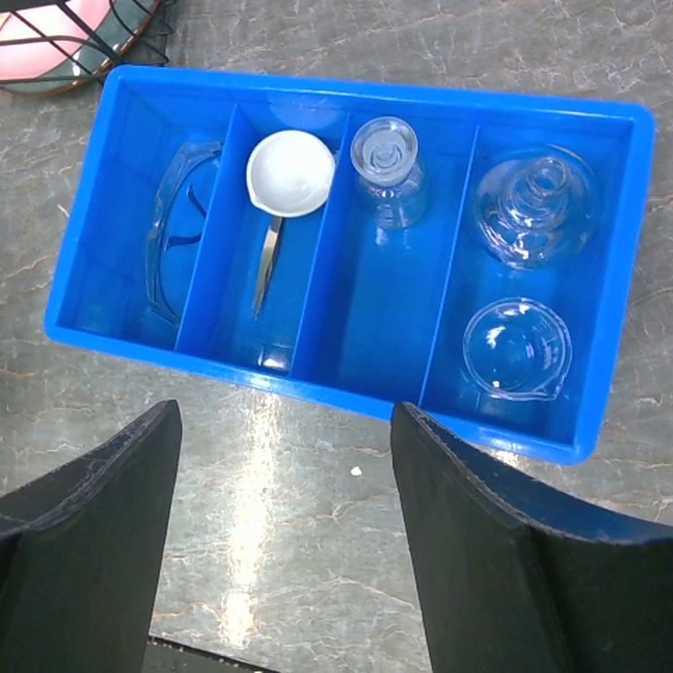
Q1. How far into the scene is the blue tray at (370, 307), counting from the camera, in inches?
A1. 15.7

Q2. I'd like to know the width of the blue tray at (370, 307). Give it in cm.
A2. 19.2

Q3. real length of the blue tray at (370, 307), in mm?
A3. 348

